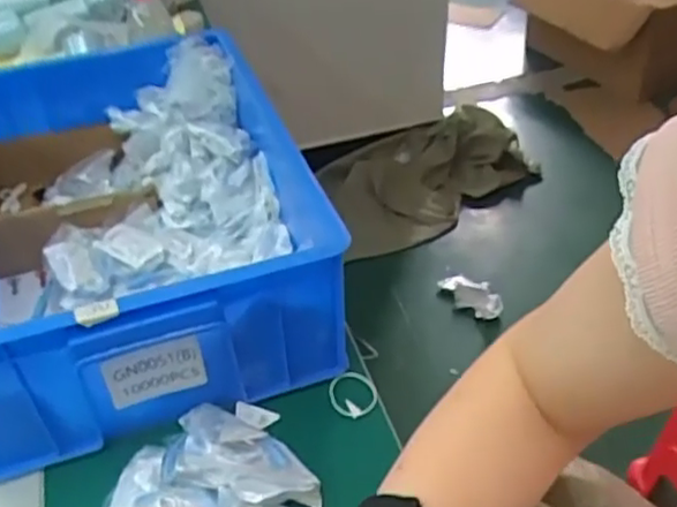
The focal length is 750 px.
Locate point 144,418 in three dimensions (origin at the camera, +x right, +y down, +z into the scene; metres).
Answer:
(-0.168, 0.143, 0.650)

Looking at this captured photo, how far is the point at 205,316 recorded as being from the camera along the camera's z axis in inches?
22.91

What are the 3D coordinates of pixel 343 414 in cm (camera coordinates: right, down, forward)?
(0.4, 14.4, 67.0)

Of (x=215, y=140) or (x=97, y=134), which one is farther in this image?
(x=97, y=134)

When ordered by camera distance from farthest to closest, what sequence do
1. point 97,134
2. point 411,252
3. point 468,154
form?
point 468,154 > point 411,252 > point 97,134

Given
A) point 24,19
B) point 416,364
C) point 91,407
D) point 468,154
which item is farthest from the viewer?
point 468,154

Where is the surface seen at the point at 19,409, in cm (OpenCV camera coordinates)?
(-25.3, 12.4, 59.5)

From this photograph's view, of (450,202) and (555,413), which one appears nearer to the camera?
(555,413)

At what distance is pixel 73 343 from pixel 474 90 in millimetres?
2448

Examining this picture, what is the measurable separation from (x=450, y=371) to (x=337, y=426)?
1.022 m

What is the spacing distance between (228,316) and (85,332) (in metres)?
0.111

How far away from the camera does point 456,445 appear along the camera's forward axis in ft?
1.185

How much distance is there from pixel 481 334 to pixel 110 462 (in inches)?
48.32

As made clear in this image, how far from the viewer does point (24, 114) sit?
884mm

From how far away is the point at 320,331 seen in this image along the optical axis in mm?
669

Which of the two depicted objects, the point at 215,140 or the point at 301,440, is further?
the point at 215,140

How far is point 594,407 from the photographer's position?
0.337 meters

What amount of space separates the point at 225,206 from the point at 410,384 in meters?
0.923

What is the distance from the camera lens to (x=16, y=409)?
594 mm

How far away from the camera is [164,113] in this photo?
854mm

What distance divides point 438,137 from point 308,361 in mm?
1589

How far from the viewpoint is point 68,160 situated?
923 mm

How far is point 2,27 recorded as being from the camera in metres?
1.090
